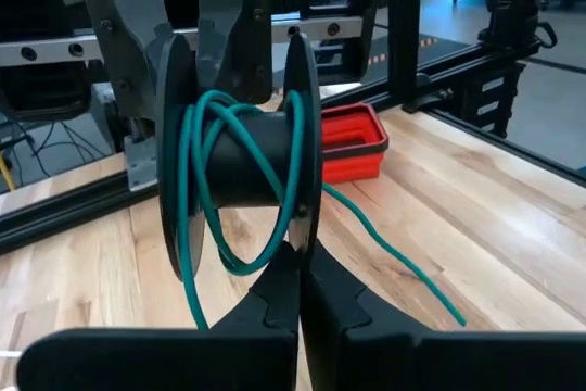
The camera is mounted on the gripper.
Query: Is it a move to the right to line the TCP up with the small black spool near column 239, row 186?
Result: No
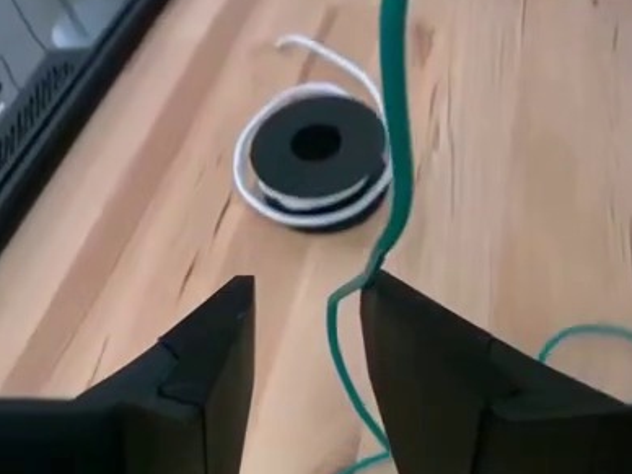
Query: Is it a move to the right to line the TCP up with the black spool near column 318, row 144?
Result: Yes
